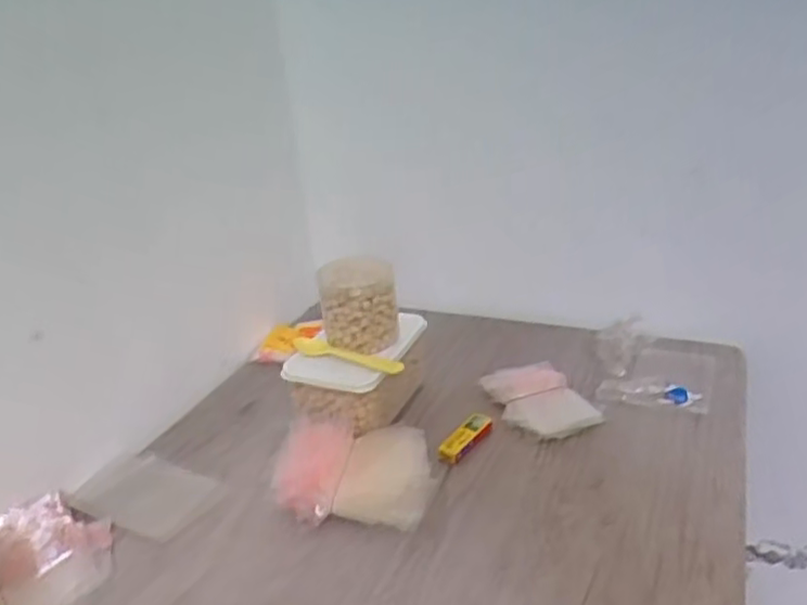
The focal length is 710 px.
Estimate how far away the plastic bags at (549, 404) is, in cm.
91.0
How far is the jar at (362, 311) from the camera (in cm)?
91.4
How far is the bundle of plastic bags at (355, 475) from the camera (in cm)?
79.0
